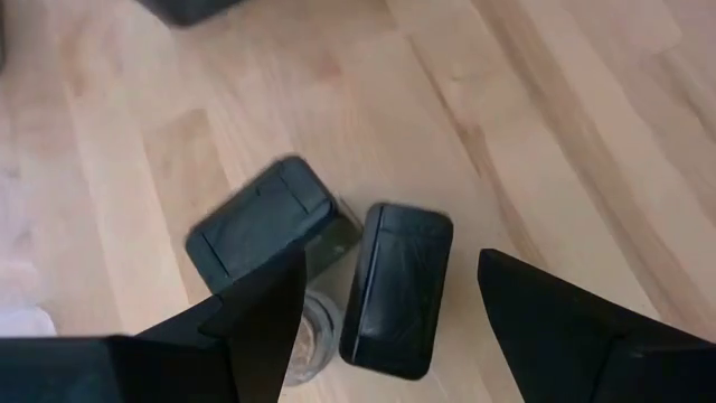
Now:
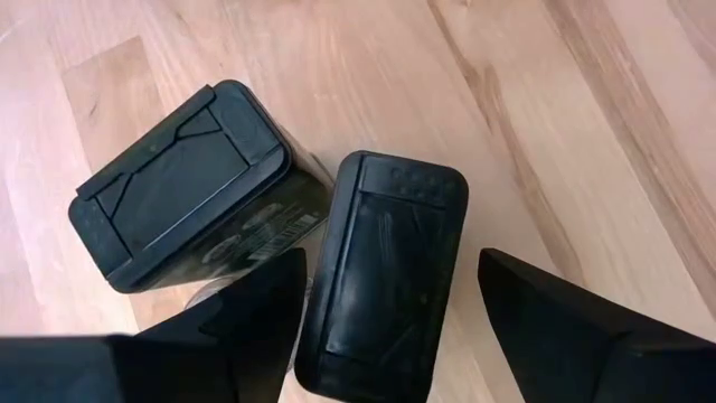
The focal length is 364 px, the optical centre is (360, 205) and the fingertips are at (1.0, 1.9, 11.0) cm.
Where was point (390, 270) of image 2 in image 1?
[402, 281]
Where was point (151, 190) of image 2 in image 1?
[240, 229]
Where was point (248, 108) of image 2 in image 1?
[305, 174]
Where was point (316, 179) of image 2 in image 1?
[348, 220]
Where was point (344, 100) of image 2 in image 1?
[364, 155]
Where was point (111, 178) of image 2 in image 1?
[214, 222]
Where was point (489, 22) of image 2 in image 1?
[476, 93]
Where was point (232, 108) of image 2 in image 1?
[294, 174]
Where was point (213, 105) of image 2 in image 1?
[282, 173]
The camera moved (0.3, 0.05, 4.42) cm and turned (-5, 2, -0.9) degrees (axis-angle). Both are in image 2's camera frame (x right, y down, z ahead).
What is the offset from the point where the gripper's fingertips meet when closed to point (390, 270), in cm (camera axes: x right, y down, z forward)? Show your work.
Match in image 1: (402, 281)
Lens distortion: small
Without the rotation = (402, 281) rotated by (5, -2, 0.9) degrees = (388, 249)
Parallax in y = 249 - 270 = -21 px
Pixels from centre = 249 - 205 = 44 px
Depth = (focal length × move down - pixels from centre × move ahead) / parallax = (364 × 0.05 - 44 × 4.42) / (-21) = (18.2 - 194.48) / (-21) = -176.28 / (-21) = 8.4 cm
Right of the camera = (x - centre x) × depth / focal length = (390 - 360) × 8.4 / 364 = 0.7 cm
Down from the camera = (y - centre y) × depth / focal length = (270 - 205) × 8.4 / 364 = 1.5 cm
Offset = (right, down, depth) - fingertips = (0.7, 1.5, 8.4) - (1.0, 1.9, 11.0) = (-0.3, -0.4, -2.6) cm
If I closed now, would that point be between the fingertips? maybe
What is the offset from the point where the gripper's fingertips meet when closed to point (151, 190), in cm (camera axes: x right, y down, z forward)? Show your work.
Match in image 1: (240, 229)
Lens distortion: small
Without the rotation = (240, 229) rotated by (5, -2, 0.9) degrees = (226, 195)
Parallax in x = 226 - 151 = 75 px
Pixels from centre = 226 - 360 = -134 px
Depth = (focal length × move right - pixels from centre × move ahead) / parallax = (364 × 0.3 - (-134) × 4.42) / 75 = (109.2 - (-592.28)) / 75 = 701.48 / 75 = 9.4 cm
Right of the camera = (x - centre x) × depth / focal length = (151 - 360) × 9.4 / 364 = -5.4 cm
Down from the camera = (y - centre y) × depth / focal length = (190 - 205) × 9.4 / 364 = -0.4 cm
Offset = (right, down, depth) - fingertips = (-5.4, -0.4, 9.4) - (1.0, 1.9, 11.0) = (-6.4, -2.3, -1.6) cm
If I closed now, would that point be between the fingertips? no
